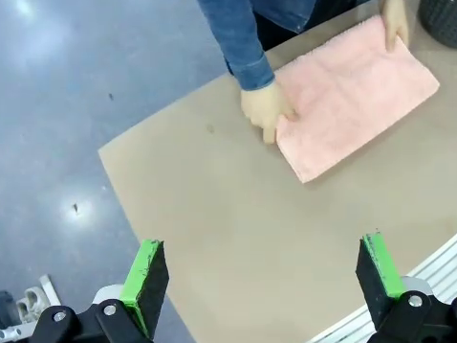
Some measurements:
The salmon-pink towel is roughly 23.5 cm across.
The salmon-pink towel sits 74.9 cm from the camera.
